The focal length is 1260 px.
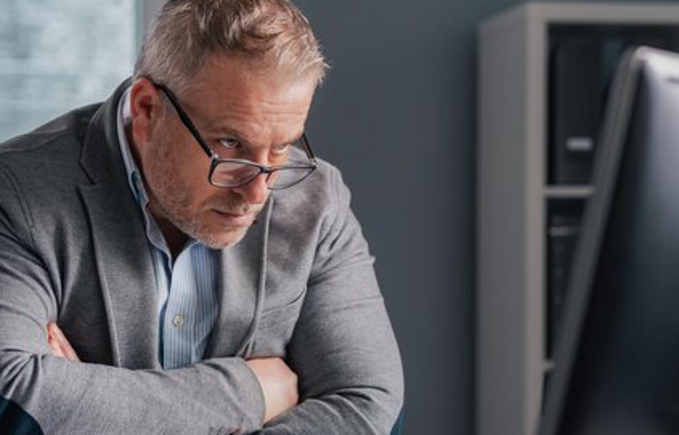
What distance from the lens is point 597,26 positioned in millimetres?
3137

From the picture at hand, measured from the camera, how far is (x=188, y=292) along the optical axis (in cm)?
171

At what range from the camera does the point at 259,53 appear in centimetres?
160

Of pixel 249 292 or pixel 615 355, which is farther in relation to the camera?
pixel 249 292

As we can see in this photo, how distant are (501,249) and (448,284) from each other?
25 centimetres

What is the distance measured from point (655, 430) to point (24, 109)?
2671 millimetres

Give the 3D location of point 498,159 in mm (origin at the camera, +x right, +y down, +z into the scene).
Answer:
(395, -143, 3151)

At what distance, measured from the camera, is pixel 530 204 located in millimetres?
2953

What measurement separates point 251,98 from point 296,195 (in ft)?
0.93

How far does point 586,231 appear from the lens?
0.80m

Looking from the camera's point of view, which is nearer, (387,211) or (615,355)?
(615,355)

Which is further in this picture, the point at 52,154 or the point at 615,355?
the point at 52,154

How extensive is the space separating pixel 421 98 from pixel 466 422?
0.86 m

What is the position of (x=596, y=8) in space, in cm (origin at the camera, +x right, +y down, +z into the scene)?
(60, -49, 298)

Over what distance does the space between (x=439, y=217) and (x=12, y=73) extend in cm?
118

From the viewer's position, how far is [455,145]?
10.9 ft

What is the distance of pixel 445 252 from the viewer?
333 centimetres

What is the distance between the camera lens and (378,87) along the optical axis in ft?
10.8

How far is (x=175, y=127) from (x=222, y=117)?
0.24ft

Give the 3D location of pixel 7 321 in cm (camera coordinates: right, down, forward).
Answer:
(-39, 12, 149)

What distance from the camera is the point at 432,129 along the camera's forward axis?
131 inches

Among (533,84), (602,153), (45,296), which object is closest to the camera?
(602,153)

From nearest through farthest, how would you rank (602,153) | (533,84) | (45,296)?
(602,153) < (45,296) < (533,84)
